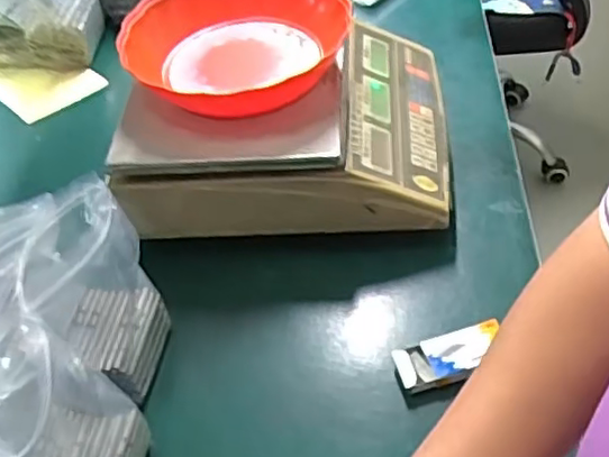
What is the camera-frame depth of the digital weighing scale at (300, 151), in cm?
75.4
